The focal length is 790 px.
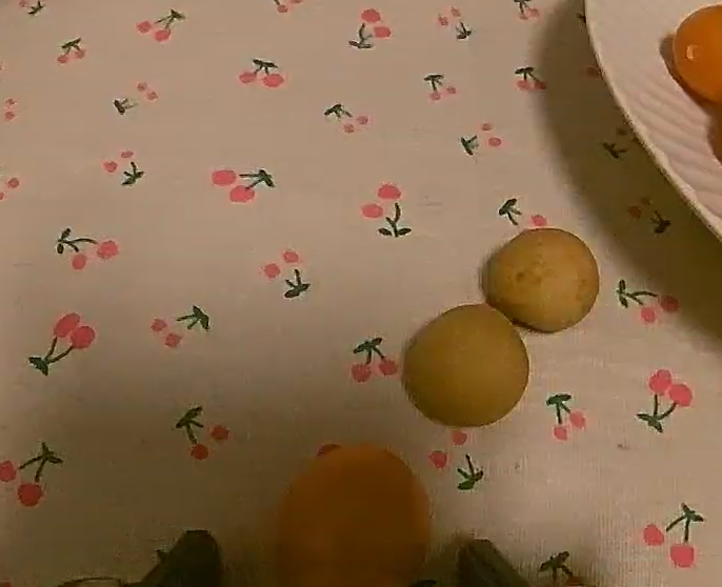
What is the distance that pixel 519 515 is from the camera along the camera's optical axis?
16.4cm

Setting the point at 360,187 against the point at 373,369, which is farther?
the point at 360,187

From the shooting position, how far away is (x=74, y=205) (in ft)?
0.673

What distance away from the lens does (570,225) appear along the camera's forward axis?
208 millimetres

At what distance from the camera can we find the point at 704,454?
17.3cm

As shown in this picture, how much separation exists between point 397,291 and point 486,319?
0.032m

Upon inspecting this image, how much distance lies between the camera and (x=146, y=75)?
0.233m

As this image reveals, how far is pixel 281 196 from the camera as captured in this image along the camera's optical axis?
0.685ft

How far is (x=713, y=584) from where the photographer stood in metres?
0.155

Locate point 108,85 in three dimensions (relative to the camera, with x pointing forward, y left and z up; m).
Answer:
(0.231, 0.078, 0.066)

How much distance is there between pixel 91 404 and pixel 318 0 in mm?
154

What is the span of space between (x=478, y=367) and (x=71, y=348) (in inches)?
3.81

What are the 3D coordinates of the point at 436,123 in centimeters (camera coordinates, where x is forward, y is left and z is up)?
(22.6, -2.2, 5.0)

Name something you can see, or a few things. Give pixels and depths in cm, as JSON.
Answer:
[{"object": "loose orange", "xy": [355, 529], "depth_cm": 13.8}]

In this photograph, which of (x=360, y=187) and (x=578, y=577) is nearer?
(x=578, y=577)

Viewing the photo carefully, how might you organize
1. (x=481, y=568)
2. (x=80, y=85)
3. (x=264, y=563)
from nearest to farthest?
(x=481, y=568)
(x=264, y=563)
(x=80, y=85)

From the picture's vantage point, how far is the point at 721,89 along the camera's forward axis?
0.194 metres

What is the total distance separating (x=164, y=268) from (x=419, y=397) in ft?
0.241
